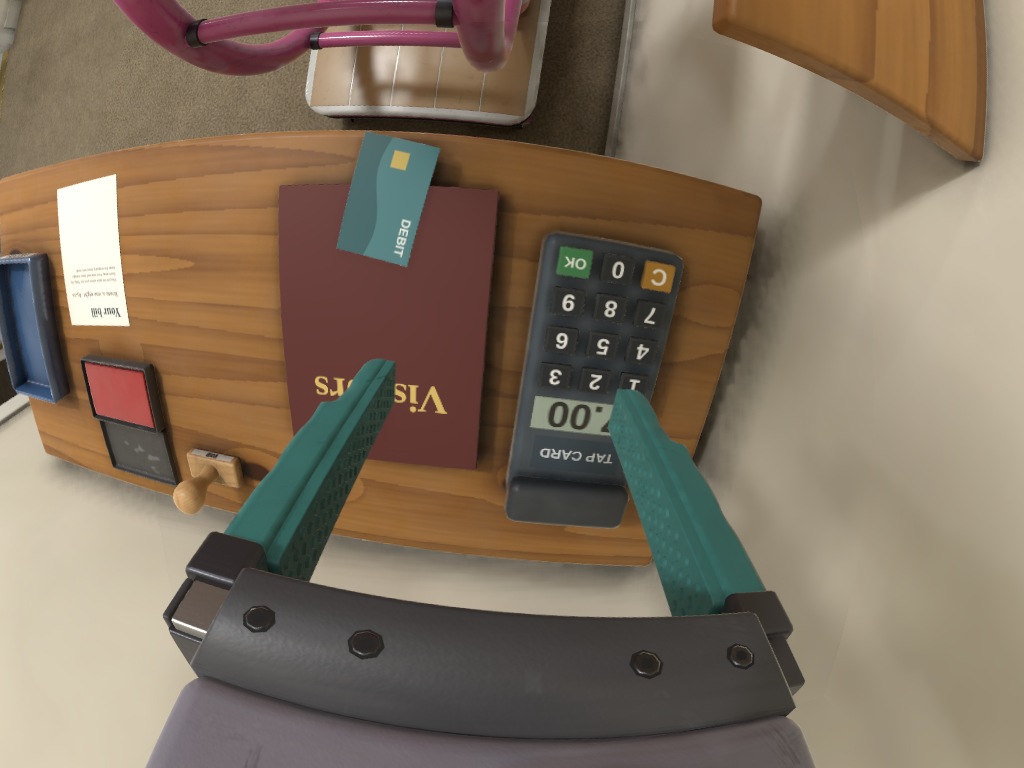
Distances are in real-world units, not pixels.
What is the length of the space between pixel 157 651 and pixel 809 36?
577mm

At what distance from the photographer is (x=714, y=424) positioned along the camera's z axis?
42.4cm

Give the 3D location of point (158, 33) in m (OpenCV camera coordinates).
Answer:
(-0.362, -0.359, 0.273)

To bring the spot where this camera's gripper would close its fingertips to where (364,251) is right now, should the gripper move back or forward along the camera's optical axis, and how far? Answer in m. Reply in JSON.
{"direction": "forward", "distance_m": 0.134}

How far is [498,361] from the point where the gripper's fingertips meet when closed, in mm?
192

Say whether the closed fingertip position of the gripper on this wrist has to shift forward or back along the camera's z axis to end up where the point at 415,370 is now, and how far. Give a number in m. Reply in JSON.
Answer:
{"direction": "forward", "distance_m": 0.172}

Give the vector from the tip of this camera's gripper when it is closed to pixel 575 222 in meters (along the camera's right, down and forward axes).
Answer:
(0.048, -0.120, 0.147)

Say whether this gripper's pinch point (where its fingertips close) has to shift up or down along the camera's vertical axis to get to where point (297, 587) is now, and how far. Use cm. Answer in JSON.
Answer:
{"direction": "down", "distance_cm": 2.5}

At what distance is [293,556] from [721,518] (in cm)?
9.5

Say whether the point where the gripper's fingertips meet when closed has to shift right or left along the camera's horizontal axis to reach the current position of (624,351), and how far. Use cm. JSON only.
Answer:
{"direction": "right", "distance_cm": 8.2}

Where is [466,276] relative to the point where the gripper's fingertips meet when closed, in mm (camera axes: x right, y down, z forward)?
(-29, -78, 143)

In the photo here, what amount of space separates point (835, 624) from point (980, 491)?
12.7 cm

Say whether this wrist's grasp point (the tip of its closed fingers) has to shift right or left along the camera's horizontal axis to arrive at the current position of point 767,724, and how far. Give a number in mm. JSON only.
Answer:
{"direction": "right", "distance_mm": 36}

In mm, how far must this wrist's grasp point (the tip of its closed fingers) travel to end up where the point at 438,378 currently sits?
182

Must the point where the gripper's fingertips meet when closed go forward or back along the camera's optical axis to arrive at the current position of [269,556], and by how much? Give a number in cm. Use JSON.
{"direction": "back", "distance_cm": 9.6}

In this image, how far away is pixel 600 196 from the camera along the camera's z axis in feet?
1.008

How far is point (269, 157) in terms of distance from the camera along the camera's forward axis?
0.289 m

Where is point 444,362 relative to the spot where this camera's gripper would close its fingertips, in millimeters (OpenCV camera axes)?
(-47, -20, 169)

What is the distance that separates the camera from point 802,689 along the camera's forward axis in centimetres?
21.5

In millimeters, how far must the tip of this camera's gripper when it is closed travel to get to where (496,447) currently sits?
228
